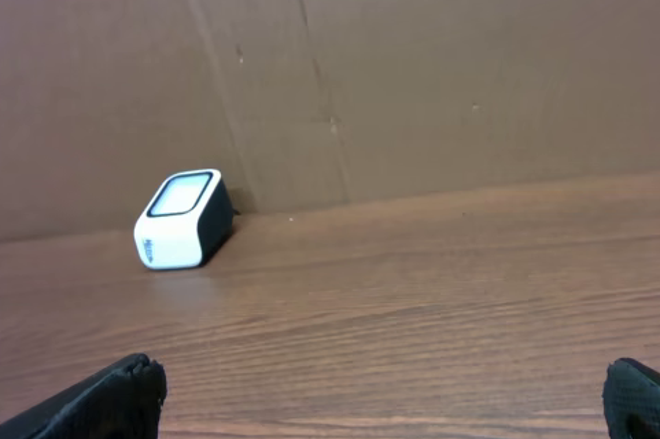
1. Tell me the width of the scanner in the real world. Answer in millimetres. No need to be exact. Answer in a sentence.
To fit around the scanner, the fingers should spread 130 millimeters.
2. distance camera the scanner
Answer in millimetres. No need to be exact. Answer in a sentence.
As far as I can tell, the scanner is 541 millimeters from the camera.
